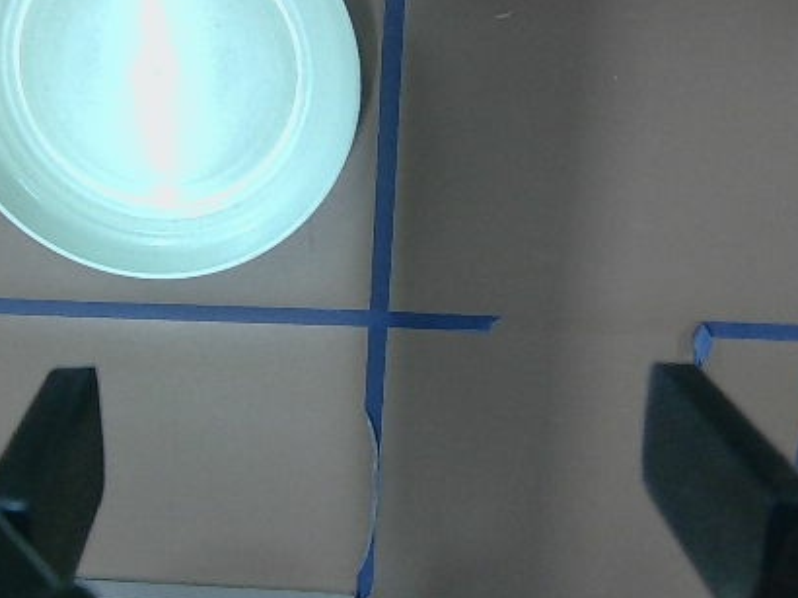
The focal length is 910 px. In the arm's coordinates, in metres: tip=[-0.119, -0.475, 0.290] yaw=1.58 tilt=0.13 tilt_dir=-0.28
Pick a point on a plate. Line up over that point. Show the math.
Plate: at (148, 57)
Going straight down, the gripper lands at: (363, 52)
Offset right in the picture ≈ -0.102 m
Offset up in the picture ≈ -0.001 m
Picture right, in the arm's axes = (cos(yaw), sin(yaw)) = (cos(1.58), sin(1.58)) = (-0.009, 1.000)
Picture up, in the arm's axes = (-sin(yaw), cos(yaw)) = (-1.000, -0.009)
Move = offset right × picture right + offset up × picture up = -0.102 × (-0.009, 1.000) + (-0.001) × (-1.000, -0.009) = (0.002, -0.102) m
Target = tip + move = (-0.119, -0.475) + (0.002, -0.102) = (-0.117, -0.577) m
Length of the move = √(0.002² + (-0.102)²) = 0.102 m
Lined up before moving (within 0.02 m)? 0.102 ≥ 0.02, so no
